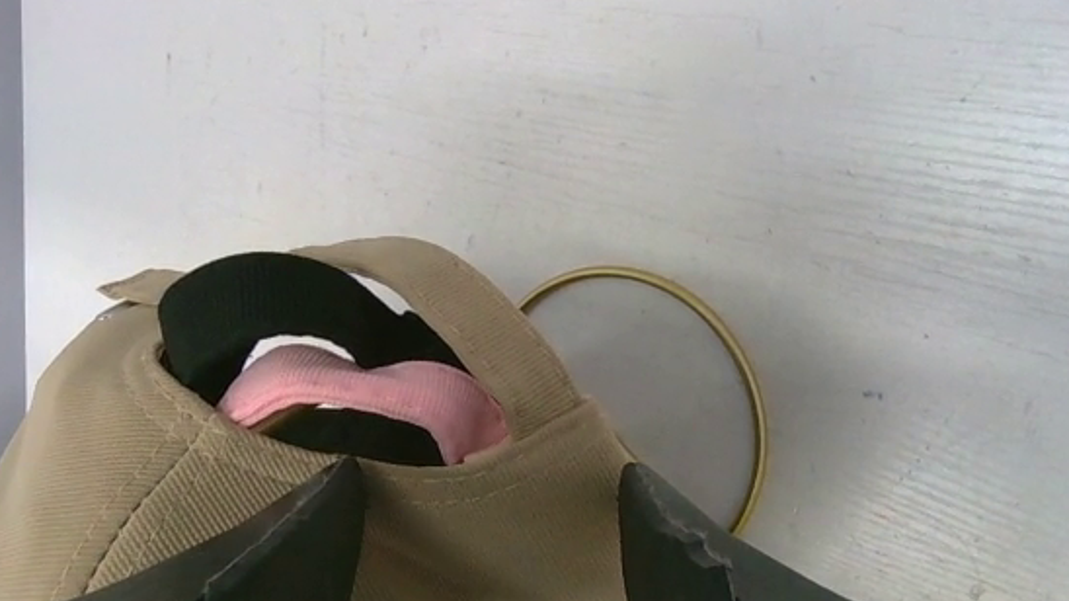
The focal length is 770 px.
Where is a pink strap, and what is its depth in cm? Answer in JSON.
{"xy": [432, 395], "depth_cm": 13.9}
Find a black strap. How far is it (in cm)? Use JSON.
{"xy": [237, 301], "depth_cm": 13.7}
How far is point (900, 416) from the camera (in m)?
0.275
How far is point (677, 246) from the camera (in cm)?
31.4
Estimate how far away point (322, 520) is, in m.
0.119
